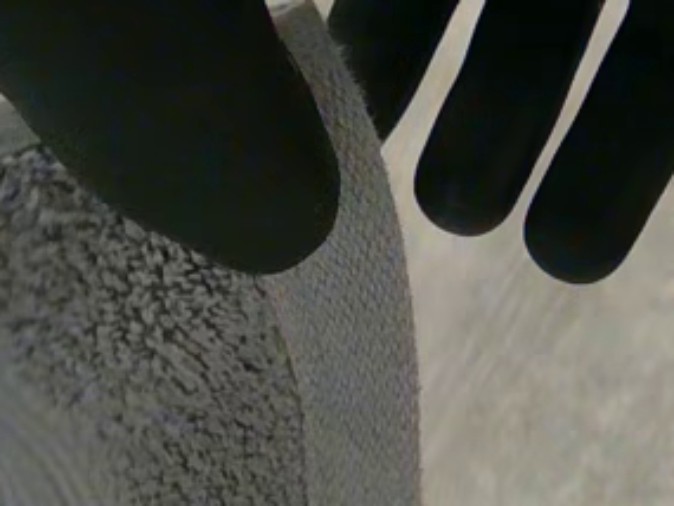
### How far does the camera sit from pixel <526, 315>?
Along the camera's viewing axis, pixel <526, 315> is 65.5 centimeters out.

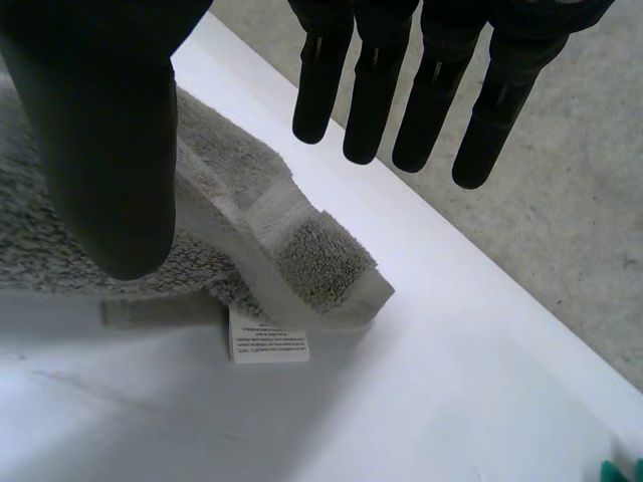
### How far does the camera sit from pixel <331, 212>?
Along the camera's viewing axis, pixel <331, 212> is 35.8 centimeters out.

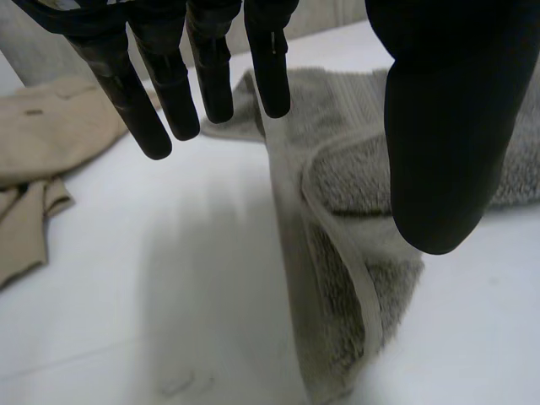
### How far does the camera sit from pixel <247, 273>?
Along the camera's viewing axis, pixel <247, 273> is 18.3 centimeters out.

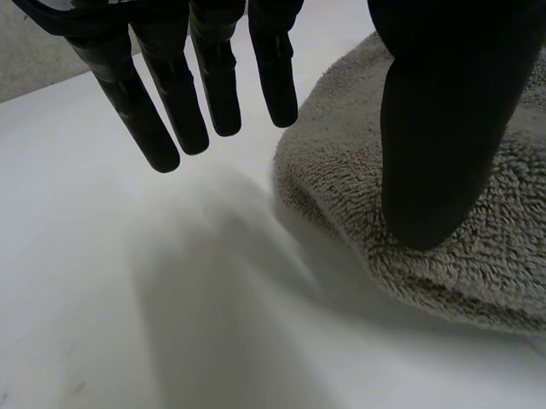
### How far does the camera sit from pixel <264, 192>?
Along the camera's viewing axis, pixel <264, 192> is 24.0 centimeters out.

